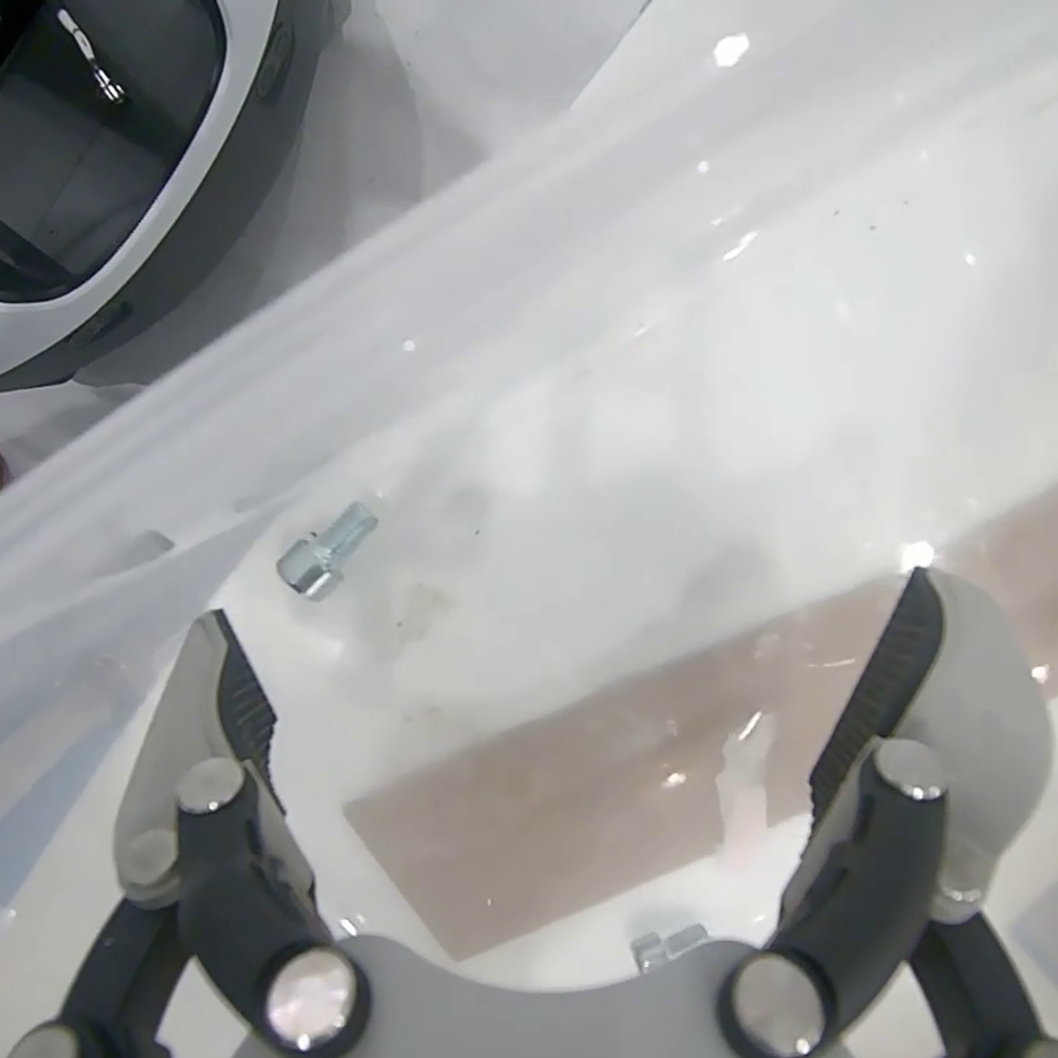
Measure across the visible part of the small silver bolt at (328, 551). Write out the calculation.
Actual size: about 2.5 cm
Opposite edges: (291, 588), (370, 510)
Size in the image = sqrt((370 - 291)^2 + (588 - 510)^2) = 111 px
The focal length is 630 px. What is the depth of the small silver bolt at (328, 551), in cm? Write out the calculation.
Depth = focal length * actual size / size in the image = 630 * 2.5 / 111 = 14.2 cm
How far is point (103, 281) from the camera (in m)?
0.46
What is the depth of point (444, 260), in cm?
12.3
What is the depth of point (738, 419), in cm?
13.9
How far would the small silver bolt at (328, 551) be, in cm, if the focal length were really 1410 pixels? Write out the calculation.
Depth = focal length * actual size / size in the image = 1410 * 2.5 / 111 = 31.8 cm
